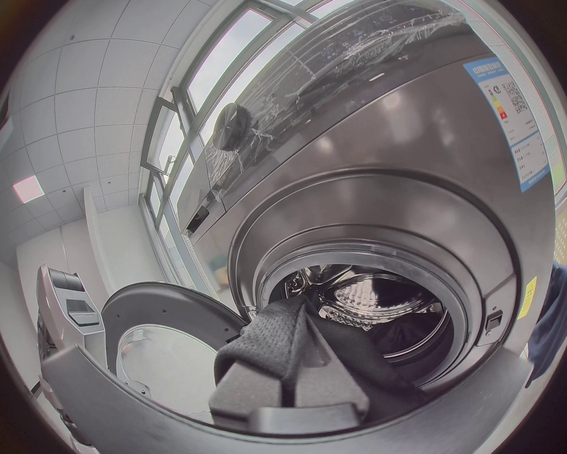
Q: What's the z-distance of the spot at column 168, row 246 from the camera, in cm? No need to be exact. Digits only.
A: 276
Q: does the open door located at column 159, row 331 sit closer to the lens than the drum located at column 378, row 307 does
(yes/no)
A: Yes.
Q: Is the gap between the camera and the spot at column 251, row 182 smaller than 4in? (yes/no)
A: No.
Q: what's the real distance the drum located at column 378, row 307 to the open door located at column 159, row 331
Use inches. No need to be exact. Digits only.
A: 24
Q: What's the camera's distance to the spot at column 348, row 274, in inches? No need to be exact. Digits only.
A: 18
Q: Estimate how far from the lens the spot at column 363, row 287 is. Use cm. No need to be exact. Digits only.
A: 44
